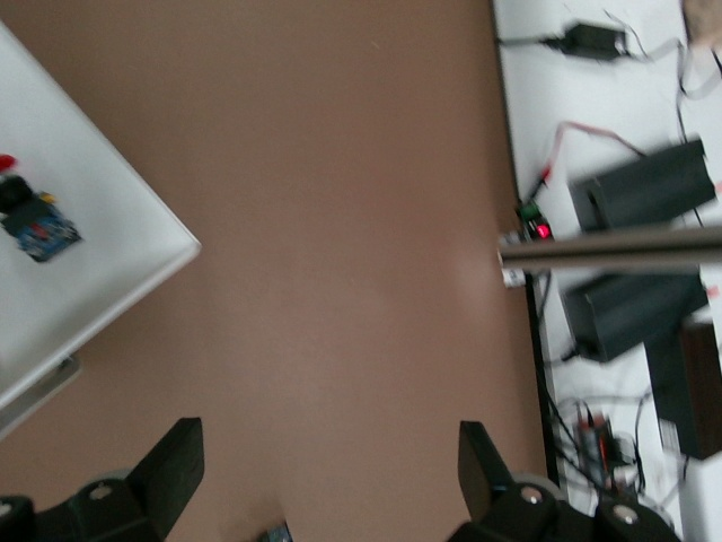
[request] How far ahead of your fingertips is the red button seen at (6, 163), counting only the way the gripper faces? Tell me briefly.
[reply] Around 19.1 cm to go.
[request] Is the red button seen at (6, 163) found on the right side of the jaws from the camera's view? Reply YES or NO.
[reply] NO
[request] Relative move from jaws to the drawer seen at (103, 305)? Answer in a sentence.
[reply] 19.6 cm to the left, 1.2 cm up and 18.7 cm forward to get there.
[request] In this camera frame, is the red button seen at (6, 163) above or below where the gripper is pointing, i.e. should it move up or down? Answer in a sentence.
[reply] It has to go up to point at the red button seen at (6, 163).
